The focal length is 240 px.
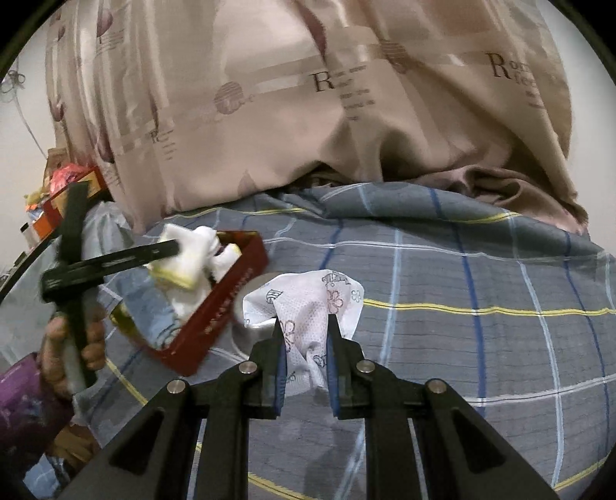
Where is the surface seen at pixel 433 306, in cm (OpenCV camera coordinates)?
(14.6, 5.2, 24.2)

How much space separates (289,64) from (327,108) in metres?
0.124

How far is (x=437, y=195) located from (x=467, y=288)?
0.436 ft

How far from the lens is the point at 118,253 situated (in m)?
0.169

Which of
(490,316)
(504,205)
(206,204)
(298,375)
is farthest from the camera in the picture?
(206,204)

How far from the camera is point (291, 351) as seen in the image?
0.110 metres

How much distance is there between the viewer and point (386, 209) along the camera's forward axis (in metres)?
0.340

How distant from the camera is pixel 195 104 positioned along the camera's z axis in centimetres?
41.4

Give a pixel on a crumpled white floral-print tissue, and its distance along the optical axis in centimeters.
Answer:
(308, 308), 12.1 centimeters

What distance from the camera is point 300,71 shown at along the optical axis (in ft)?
1.129

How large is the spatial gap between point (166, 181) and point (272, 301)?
0.721 m

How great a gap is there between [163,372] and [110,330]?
0.629 feet

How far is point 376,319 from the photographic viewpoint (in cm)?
24.9

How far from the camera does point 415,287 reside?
0.271 m

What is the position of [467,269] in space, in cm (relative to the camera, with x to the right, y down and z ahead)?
(22.2, 1.1, 27.2)

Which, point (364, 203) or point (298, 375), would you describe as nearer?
point (298, 375)

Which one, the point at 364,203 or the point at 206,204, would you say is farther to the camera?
the point at 206,204

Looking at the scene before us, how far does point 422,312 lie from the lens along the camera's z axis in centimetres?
23.9
